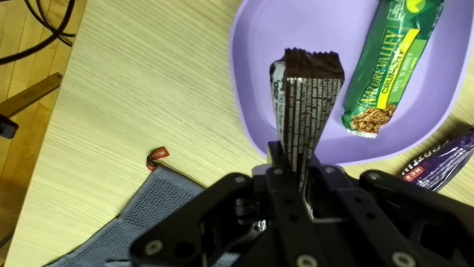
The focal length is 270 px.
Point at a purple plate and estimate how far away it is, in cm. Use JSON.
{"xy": [281, 29], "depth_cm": 23.2}
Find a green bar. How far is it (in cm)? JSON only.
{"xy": [392, 71], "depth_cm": 21.4}
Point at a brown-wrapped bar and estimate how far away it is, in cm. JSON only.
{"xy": [309, 107], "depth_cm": 12.5}
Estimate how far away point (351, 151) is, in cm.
27.4
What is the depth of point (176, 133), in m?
0.29
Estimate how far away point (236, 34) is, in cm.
22.6
